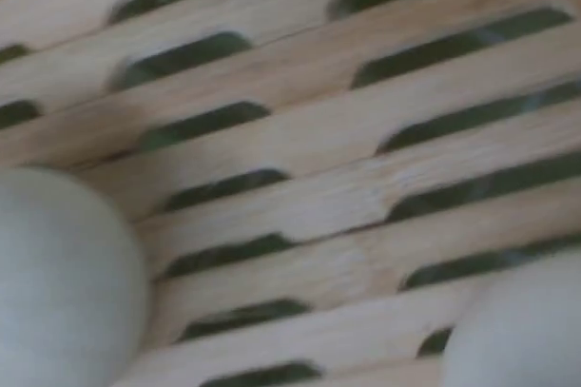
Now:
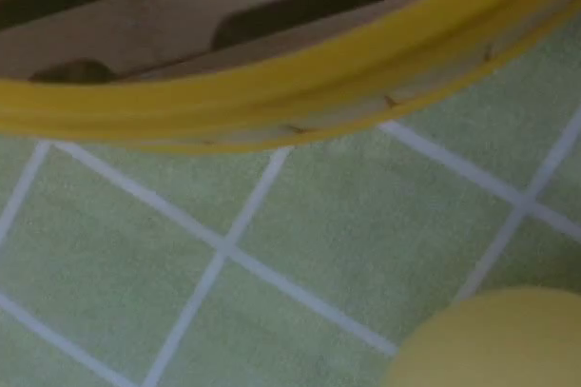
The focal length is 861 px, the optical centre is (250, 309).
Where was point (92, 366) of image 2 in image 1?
out of view
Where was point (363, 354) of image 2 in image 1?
out of view
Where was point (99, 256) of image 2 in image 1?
out of view
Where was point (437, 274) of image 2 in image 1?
out of view
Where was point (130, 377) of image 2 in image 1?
out of view
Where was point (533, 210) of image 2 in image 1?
out of view
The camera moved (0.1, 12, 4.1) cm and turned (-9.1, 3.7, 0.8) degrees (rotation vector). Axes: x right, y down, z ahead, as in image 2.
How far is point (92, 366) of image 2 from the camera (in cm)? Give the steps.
Match in image 1: out of view, so can't triangulate
Depth by eye ≈ 19.6 cm
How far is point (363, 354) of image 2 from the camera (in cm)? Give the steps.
Match in image 1: out of view, so can't triangulate
Depth by eye ≈ 18.1 cm
